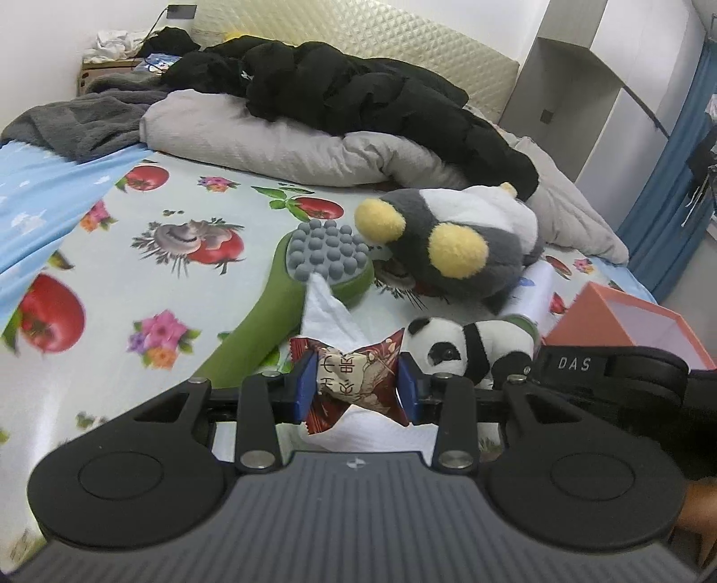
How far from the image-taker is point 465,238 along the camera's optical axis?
289 mm

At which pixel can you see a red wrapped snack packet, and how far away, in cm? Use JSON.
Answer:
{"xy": [353, 374], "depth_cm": 14.3}

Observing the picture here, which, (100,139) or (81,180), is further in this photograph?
(100,139)

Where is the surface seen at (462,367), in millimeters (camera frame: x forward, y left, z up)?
(230, -76, -62)

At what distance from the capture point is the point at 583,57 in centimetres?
122.2

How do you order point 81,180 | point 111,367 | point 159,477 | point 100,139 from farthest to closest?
point 100,139 → point 81,180 → point 111,367 → point 159,477

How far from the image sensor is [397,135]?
0.524m

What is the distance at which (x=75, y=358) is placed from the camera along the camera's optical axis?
0.180 metres

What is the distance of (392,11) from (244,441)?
6.246ft

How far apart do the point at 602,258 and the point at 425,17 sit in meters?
1.521

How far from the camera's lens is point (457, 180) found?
53.5 cm

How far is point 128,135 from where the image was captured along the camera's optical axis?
1.413 ft

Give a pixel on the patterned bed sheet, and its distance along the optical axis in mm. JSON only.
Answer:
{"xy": [134, 278], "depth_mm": 259}

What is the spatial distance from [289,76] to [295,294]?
41.1cm

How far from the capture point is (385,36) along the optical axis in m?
1.390

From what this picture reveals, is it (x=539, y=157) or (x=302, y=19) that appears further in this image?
(x=302, y=19)

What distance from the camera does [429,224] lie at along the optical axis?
350mm

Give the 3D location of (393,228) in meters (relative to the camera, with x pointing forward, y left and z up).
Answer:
(0.343, -0.036, 0.055)

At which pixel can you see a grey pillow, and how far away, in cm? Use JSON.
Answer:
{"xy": [278, 143], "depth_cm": 48.8}

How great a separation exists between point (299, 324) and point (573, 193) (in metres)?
1.043

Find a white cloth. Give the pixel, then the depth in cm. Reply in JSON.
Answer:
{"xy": [331, 314], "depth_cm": 26.1}
